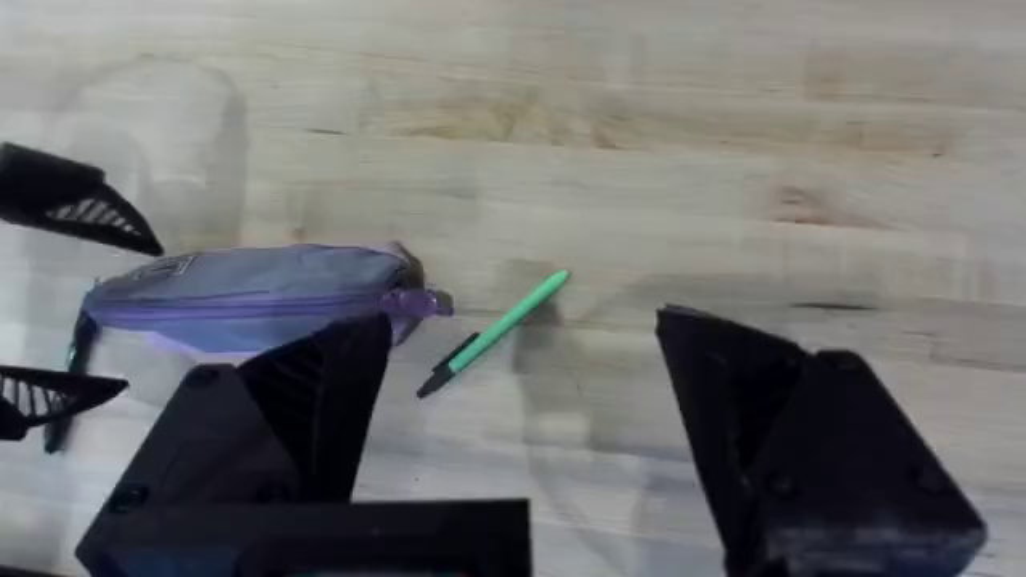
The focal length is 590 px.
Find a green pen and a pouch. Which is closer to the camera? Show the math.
Green pen: at (492, 334), depth ~ 43.7 cm
Pouch: at (241, 297), depth ~ 36.6 cm
Depths: 36.6 < 43.7
Answer: pouch
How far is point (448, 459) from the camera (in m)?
0.44
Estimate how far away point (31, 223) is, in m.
0.34
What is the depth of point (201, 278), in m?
0.39
